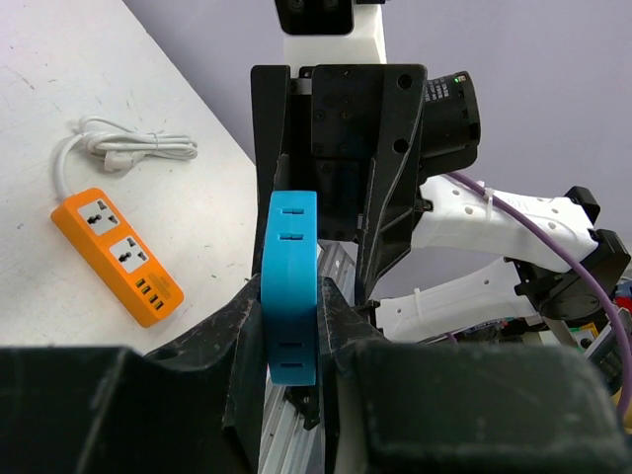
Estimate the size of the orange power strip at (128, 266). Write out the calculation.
True span ~ 15.9 cm
Opposite edges: (69, 196), (168, 314)
Span in the image = sqrt((168 - 69)**2 + (314 - 196)**2) = 154 px
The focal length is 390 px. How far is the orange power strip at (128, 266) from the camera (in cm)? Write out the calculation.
Depth = focal length * true span / span in the image = 390 * 15.9 / 154 = 40.3 cm
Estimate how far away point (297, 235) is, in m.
0.124
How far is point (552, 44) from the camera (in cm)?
58.1
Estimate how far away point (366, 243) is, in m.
0.172
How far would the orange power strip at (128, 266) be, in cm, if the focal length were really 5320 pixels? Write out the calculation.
Depth = focal length * true span / span in the image = 5320 * 15.9 / 154 = 549.3 cm
